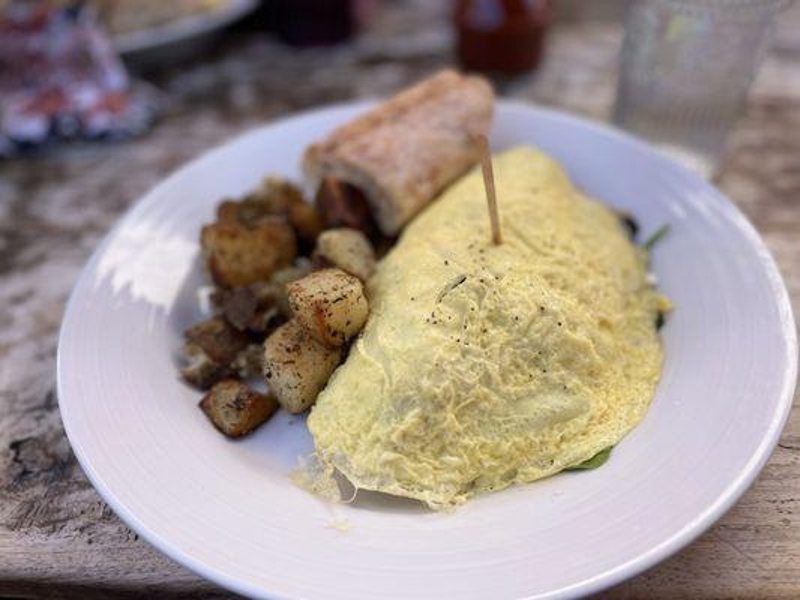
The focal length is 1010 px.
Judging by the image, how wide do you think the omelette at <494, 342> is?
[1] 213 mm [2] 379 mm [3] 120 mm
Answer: 3
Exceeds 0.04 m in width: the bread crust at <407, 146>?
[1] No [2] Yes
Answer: 2
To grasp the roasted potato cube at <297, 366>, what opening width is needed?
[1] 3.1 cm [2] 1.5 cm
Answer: 1
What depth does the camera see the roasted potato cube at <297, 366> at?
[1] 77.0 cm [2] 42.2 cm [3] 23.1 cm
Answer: 2
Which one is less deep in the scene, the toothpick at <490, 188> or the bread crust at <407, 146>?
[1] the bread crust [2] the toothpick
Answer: 2
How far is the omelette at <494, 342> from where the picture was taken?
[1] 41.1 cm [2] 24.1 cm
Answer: 1
